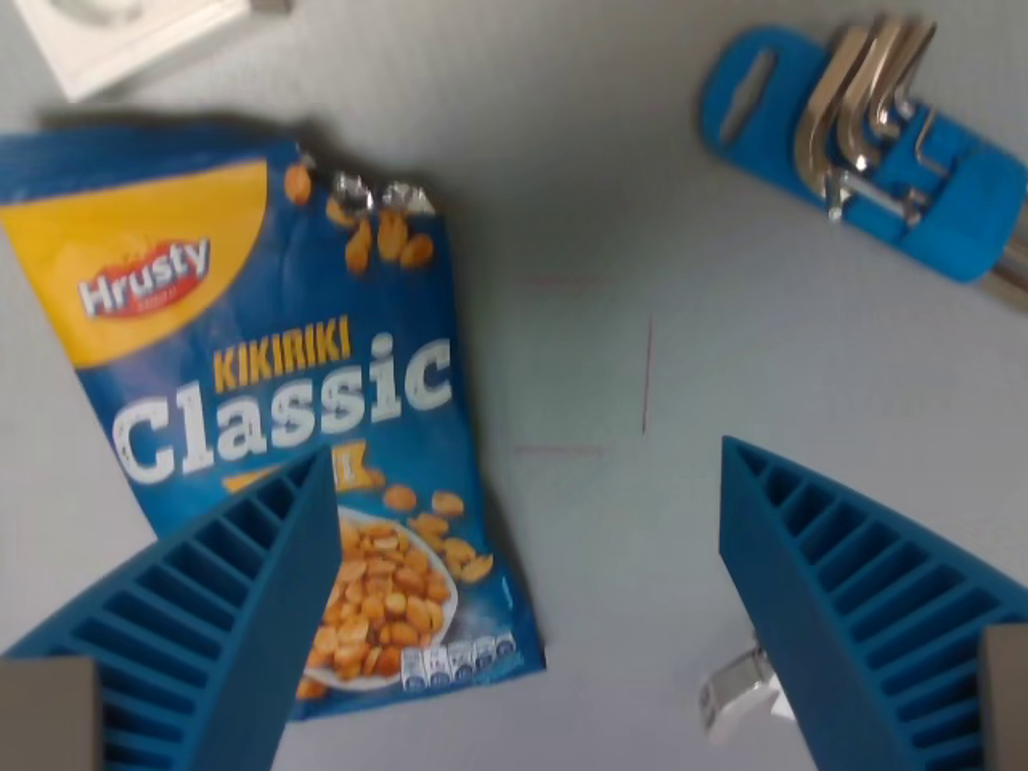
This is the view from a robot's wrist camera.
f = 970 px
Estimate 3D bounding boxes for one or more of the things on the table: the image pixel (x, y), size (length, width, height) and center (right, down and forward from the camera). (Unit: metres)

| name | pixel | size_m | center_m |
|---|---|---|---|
| shiny metal part | [855, 145] | [0.047, 0.016, 0.016] | [0.116, -0.097, 0.323] |
| shiny metal part | [842, 183] | [0.036, 0.013, 0.040] | [0.117, -0.063, 0.323] |
| shiny metal part | [813, 166] | [0.052, 0.014, 0.015] | [0.102, -0.092, 0.325] |
| shiny metal part | [734, 689] | [0.038, 0.015, 0.020] | [0.091, 0.126, 0.402] |

